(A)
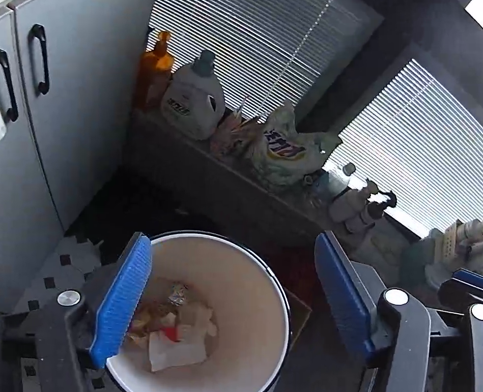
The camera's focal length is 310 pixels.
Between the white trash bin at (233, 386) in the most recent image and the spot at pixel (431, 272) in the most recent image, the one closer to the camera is the white trash bin at (233, 386) in the most recent image.
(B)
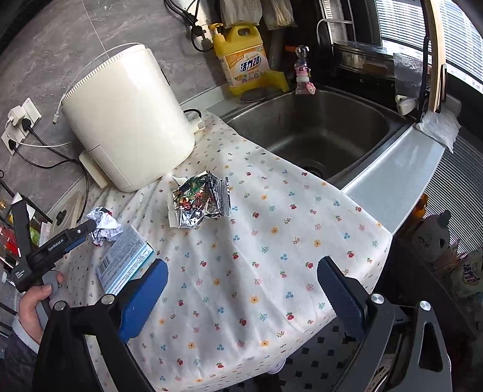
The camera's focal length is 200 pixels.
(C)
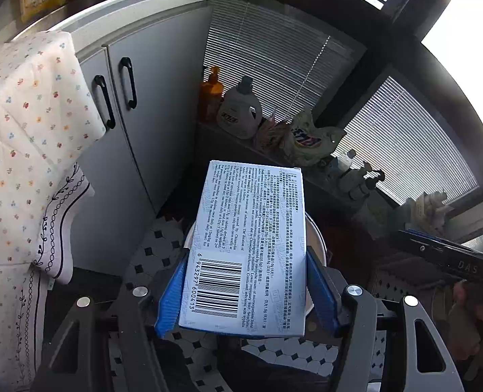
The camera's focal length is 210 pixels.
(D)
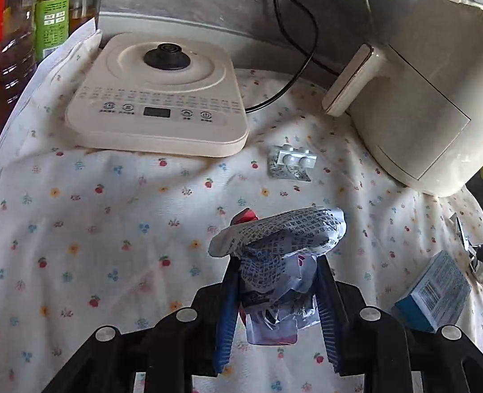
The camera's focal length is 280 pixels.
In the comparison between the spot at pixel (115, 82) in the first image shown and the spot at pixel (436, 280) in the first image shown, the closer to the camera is the spot at pixel (115, 82) in the first image shown.
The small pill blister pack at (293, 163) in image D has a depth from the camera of 254 millimetres.
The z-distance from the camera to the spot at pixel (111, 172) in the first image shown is 977 millimetres.
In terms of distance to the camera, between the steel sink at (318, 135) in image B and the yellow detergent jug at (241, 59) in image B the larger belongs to the steel sink.
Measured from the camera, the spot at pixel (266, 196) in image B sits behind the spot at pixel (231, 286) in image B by 57 millimetres.
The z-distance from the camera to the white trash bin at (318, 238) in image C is 339 millimetres.
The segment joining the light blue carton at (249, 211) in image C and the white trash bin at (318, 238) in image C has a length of 267 millimetres.
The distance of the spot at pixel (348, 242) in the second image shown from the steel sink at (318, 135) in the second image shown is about 424 millimetres.
